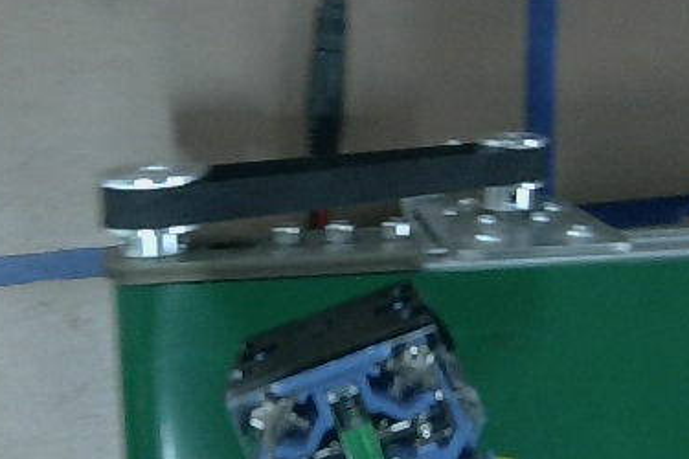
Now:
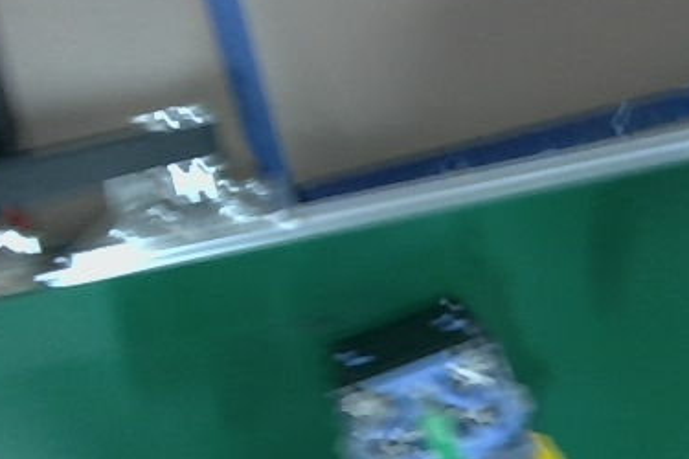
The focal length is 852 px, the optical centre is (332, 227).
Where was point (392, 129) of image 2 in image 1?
[642, 172]
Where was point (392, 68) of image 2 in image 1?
[654, 121]
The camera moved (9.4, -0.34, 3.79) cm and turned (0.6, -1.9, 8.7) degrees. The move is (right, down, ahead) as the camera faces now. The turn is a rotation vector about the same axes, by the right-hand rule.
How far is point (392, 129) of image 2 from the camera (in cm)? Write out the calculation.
In image 1: (642, 172)
Lens distortion: small
Corrected for the turn = (642, 172) rotated by (-0.6, 1.9, -8.7) degrees = (663, 131)
Disparity in x = 663 - 392 = 271 px
Pixels from centre = 663 - 332 = 331 px
Depth = (focal length * move right - pixels from centre * move ahead) / disparity = (852 * 9.4 - 331 * 3.79) / 271 = (8008.8 - 1254.49) / 271 = 6754.31 / 271 = 24.9 cm
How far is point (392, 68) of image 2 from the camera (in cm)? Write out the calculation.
In image 1: (654, 121)
Lens distortion: small
Corrected for the turn = (654, 121) rotated by (-0.6, 1.9, -8.7) degrees = (667, 79)
Disparity in x = 667 - 392 = 275 px
Pixels from centre = 667 - 332 = 335 px
Depth = (focal length * move right - pixels from centre * move ahead) / disparity = (852 * 9.4 - 335 * 3.79) / 275 = (8008.8 - 1269.65) / 275 = 6739.15 / 275 = 24.5 cm
